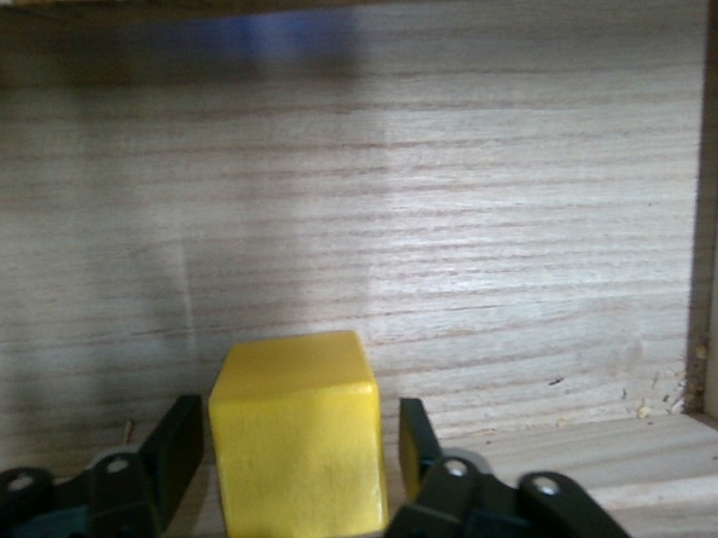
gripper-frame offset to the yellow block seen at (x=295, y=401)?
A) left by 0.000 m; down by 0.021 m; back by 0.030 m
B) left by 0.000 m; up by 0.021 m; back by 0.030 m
B) left by 0.000 m; up by 0.021 m; back by 0.030 m
